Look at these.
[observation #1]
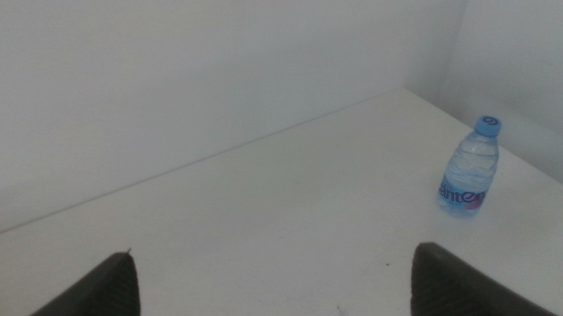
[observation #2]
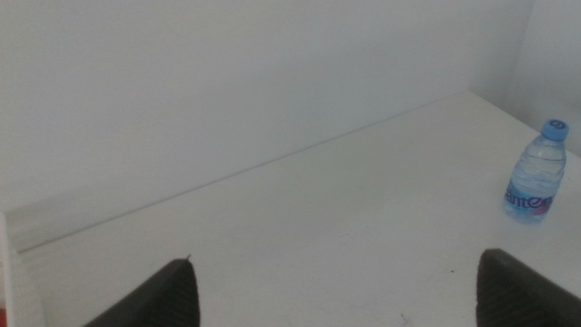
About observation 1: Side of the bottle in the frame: right.
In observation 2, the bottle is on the right.
